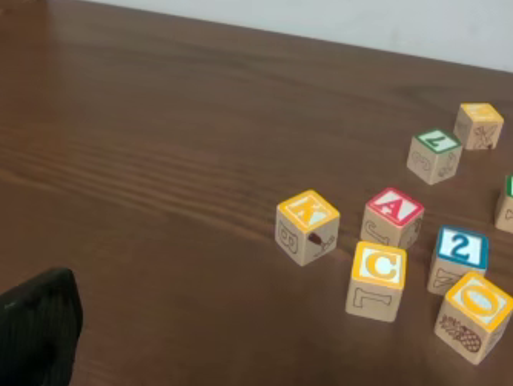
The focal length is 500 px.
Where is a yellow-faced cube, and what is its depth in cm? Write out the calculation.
Pixel: (478, 126)
Edges: (455, 126), (503, 126)
Size in pixels = 503 - 455 = 48 px
Actual size ~ 4.1 cm
Depth = focal length * actual size / size in pixels = 500 * 4.1 / 48 = 42.7 cm
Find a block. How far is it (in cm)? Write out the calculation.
Pixel: (478, 305)
Edges: (452, 346), (493, 287)
Size in pixels = sqrt((493 - 452)**2 + (346 - 287)**2) = 72 px
Actual size ~ 3.9 cm
Depth = focal length * actual size / size in pixels = 500 * 3.9 / 72 = 27.1 cm
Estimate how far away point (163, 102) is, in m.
0.475
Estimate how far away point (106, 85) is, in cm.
49.3
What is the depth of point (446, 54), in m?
0.610
